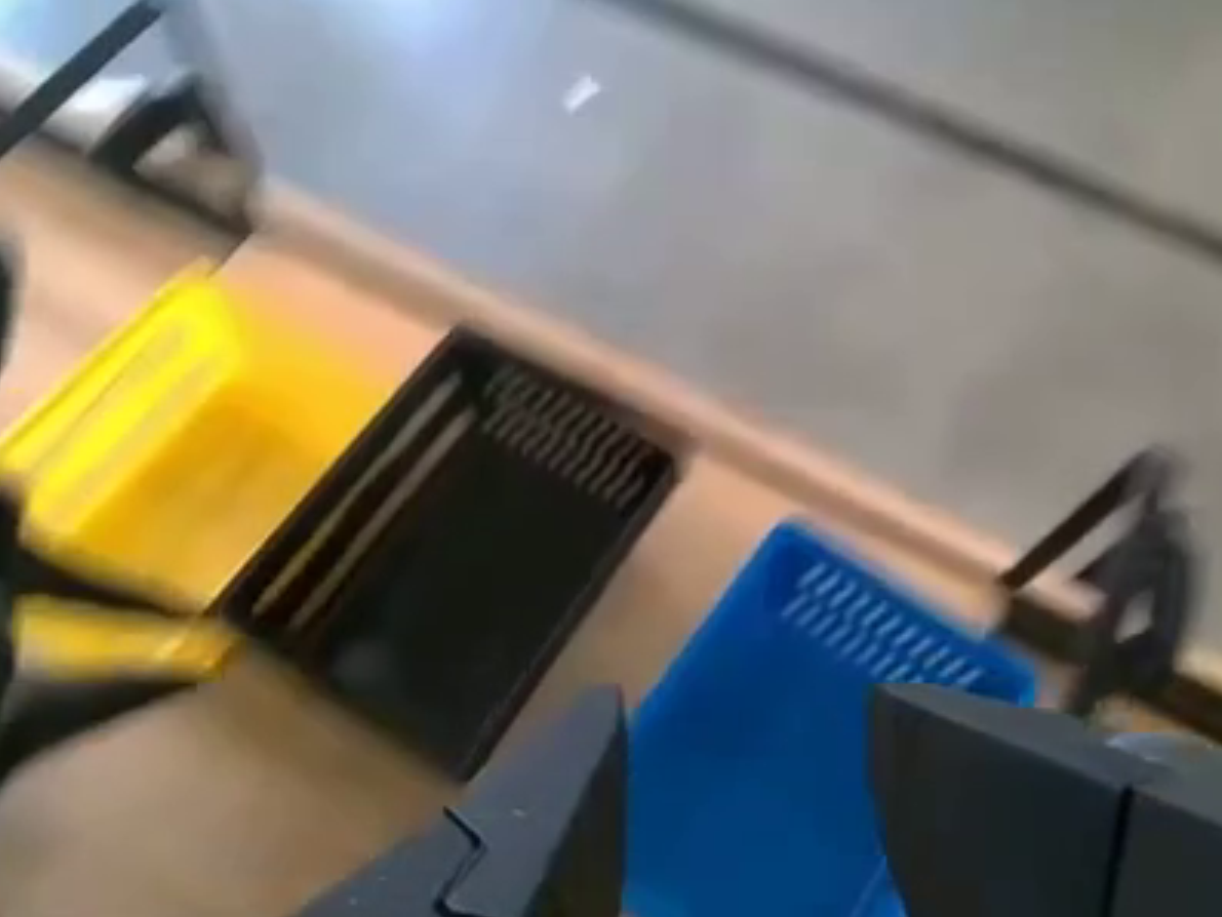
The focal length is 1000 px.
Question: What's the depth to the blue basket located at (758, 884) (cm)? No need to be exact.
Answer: 40 centimeters.

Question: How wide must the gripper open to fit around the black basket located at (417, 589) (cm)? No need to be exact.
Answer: 13 centimeters.

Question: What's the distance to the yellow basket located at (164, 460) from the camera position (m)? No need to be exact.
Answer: 0.48 meters.

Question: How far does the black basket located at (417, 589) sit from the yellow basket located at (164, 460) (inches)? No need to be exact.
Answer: 6 inches.

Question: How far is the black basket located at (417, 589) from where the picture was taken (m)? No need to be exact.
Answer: 0.45 meters.

